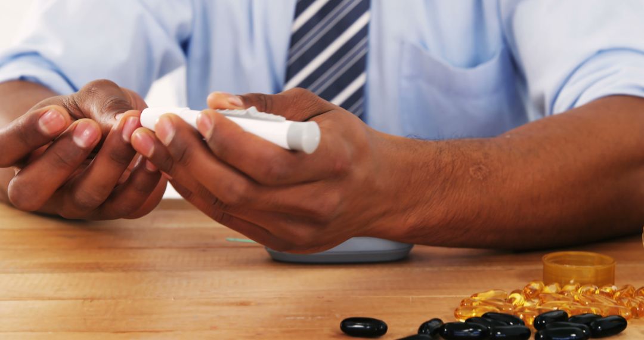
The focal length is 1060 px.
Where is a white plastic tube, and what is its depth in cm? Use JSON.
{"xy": [251, 126], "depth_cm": 52.0}
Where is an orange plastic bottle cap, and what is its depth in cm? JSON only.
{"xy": [579, 268], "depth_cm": 62.7}
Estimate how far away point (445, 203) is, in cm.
68.3
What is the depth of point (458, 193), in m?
0.692
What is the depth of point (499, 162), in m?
0.726
